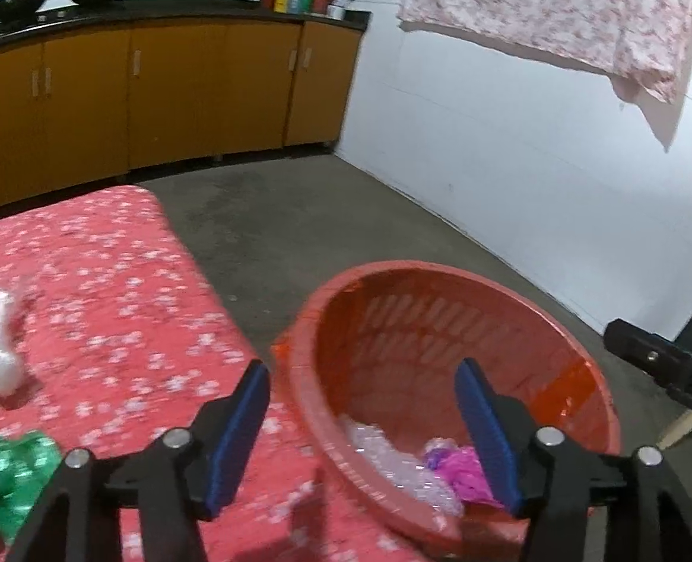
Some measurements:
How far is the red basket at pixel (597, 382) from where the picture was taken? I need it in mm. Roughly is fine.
259 millimetres

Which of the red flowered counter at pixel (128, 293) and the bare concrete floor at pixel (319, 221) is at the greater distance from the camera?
the bare concrete floor

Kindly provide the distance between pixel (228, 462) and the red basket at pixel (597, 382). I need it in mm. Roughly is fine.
315 millimetres

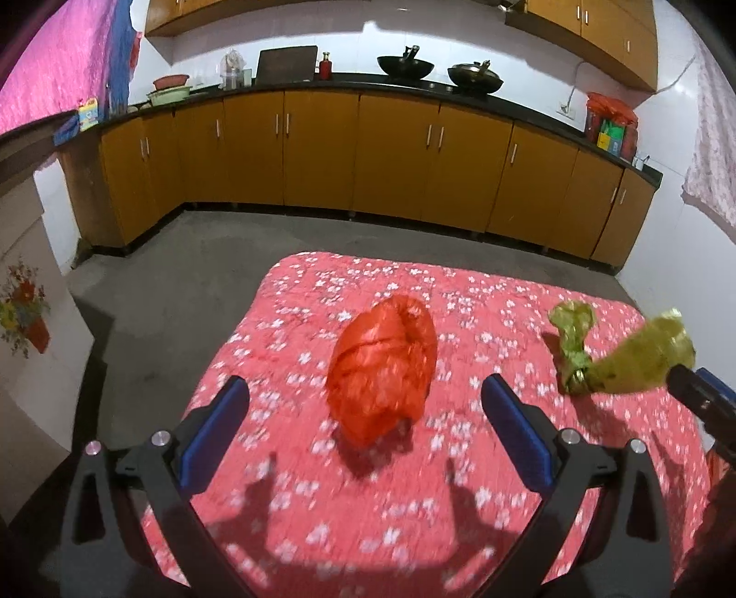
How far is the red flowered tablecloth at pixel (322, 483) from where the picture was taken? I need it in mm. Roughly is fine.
135 millimetres

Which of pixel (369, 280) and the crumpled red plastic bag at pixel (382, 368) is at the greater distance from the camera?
pixel (369, 280)

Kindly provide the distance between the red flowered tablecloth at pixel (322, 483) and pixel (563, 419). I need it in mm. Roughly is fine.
184 millimetres

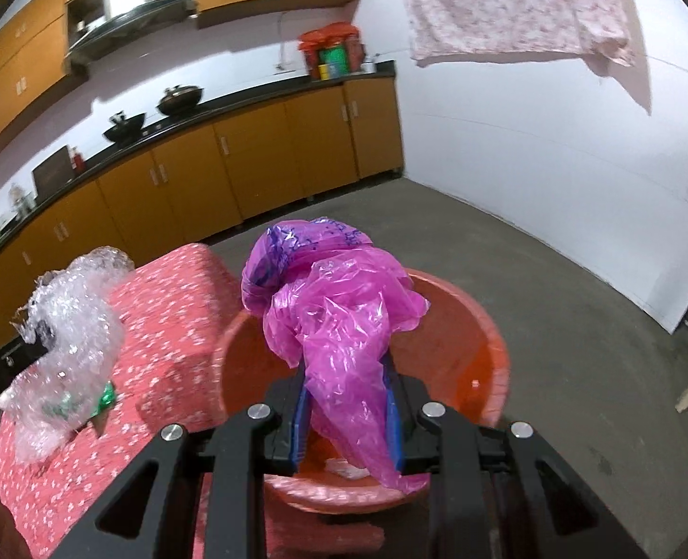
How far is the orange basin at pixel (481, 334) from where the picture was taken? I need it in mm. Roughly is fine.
255 millimetres

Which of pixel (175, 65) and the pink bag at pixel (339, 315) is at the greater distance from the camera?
pixel (175, 65)

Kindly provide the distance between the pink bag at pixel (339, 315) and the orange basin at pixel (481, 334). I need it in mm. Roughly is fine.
211 millimetres

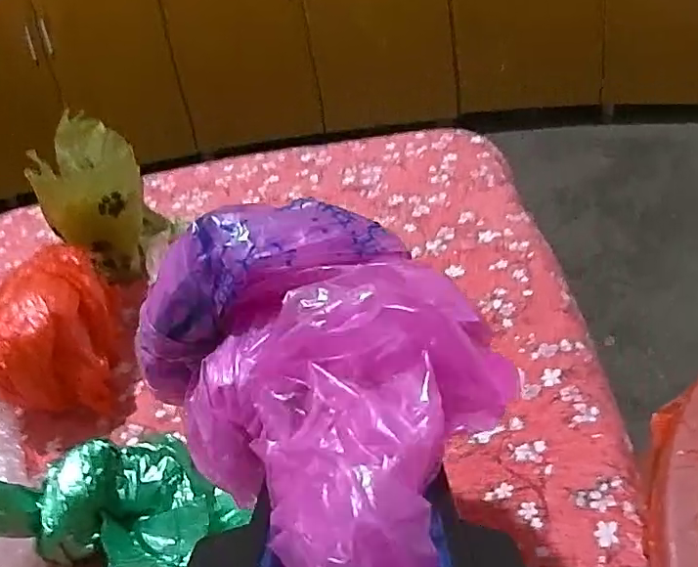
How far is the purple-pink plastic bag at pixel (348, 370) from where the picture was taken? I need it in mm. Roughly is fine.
101 millimetres

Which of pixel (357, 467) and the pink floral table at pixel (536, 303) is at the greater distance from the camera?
the pink floral table at pixel (536, 303)

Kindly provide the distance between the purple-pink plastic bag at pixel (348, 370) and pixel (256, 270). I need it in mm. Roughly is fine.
30 millimetres

